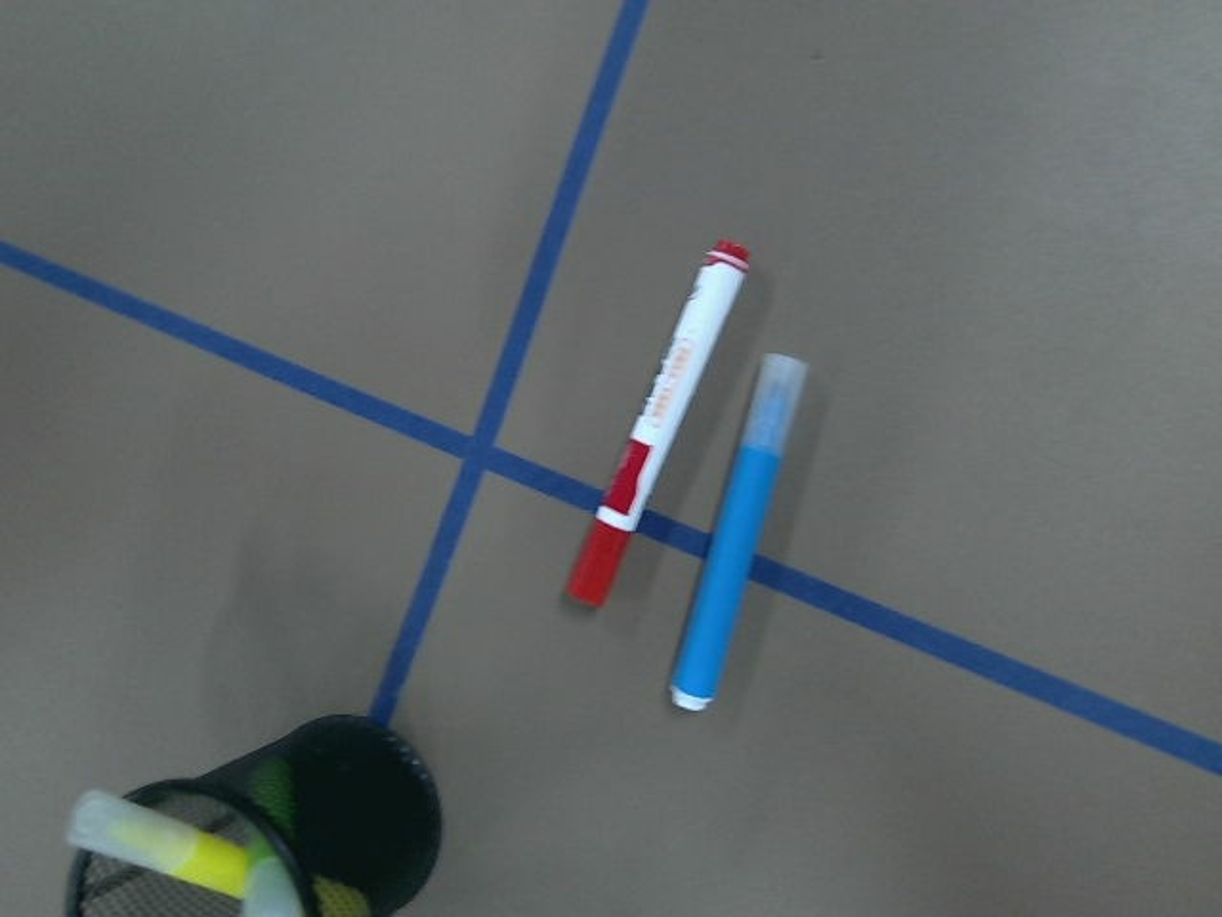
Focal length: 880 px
Question: With the yellow highlighter seen at x=107, y=826 as reference, answer right or left: where is the blue marker pen seen at x=783, y=373 in the image?
Answer: right

Question: is the yellow highlighter seen at x=107, y=826 down or up from the blue marker pen seen at x=783, y=373 in the photo? one word answer
Answer: down

